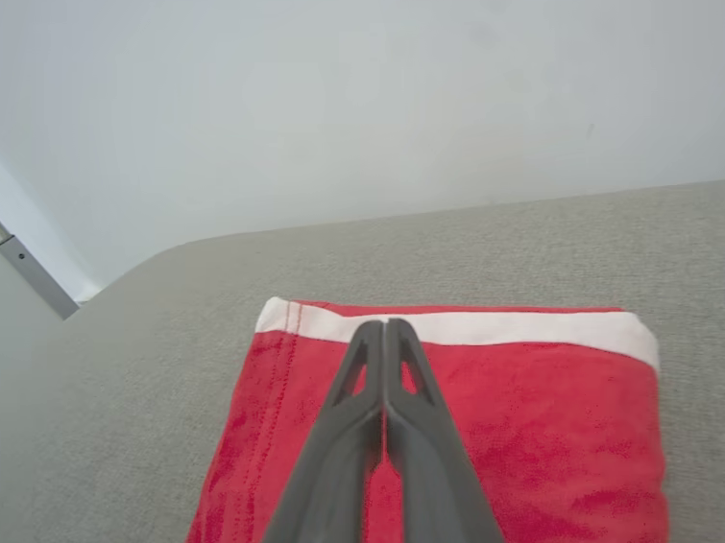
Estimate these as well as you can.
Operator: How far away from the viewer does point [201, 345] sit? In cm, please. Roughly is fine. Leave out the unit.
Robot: 37
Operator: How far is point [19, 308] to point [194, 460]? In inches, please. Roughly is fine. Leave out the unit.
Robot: 44
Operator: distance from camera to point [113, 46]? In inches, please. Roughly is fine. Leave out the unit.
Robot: 29
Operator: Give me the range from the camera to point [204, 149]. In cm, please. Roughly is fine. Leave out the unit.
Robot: 76
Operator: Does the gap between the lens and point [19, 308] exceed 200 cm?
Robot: no
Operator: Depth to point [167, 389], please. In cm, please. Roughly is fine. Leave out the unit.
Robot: 34
